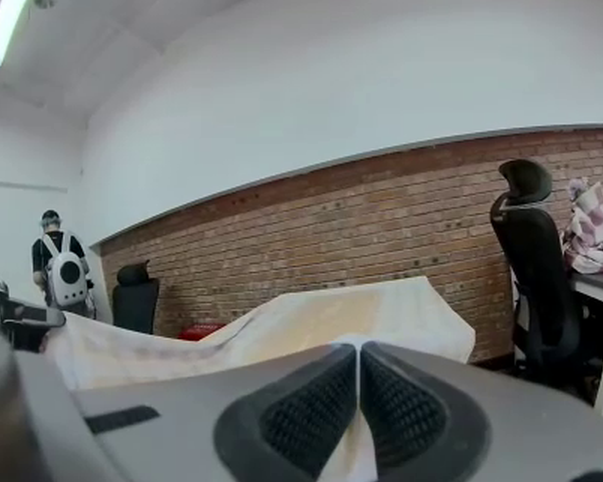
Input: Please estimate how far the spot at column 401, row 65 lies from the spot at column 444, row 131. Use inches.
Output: Around 18.8 in, point to point.
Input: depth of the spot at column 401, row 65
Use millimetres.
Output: Approximately 988 mm.
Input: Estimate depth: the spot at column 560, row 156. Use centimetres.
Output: The camera is 74.3 cm from the spot at column 560, row 156.
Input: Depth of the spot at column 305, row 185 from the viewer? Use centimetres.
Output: 139.2 cm from the camera.
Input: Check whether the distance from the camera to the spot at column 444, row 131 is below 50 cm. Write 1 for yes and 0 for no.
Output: 0
